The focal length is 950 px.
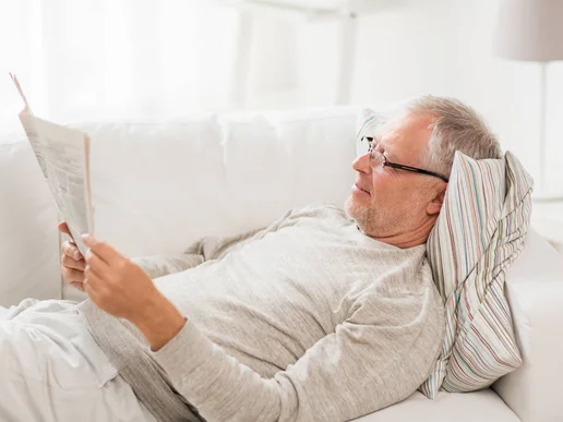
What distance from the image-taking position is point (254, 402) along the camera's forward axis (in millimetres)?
1542

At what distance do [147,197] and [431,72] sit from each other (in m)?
1.73

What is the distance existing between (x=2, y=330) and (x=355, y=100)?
7.64 ft

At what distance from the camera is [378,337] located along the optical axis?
1.68 metres

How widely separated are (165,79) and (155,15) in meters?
0.23

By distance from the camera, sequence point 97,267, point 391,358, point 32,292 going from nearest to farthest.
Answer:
point 97,267, point 391,358, point 32,292

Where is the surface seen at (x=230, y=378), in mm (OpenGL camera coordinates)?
(-81, -268, -1521)

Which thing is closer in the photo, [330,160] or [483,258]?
[483,258]

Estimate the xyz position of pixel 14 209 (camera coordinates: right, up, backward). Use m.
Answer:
(-0.57, 0.00, -2.03)

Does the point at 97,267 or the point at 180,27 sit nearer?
the point at 97,267

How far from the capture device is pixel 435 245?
1.89 m

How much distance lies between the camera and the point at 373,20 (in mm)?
3653

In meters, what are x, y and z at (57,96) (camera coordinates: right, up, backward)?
(-0.74, 0.38, -3.15)

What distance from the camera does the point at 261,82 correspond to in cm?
360

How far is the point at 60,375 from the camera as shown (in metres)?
1.68

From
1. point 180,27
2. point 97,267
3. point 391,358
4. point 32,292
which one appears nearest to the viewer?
point 97,267

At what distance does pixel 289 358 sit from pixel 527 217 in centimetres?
57

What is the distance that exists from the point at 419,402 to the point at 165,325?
1.82 feet

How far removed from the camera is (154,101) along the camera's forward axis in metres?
3.37

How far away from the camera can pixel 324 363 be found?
1647 millimetres

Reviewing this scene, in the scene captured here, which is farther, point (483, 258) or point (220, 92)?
point (220, 92)

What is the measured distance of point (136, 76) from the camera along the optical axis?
3.30 meters

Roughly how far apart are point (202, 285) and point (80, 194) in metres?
0.54
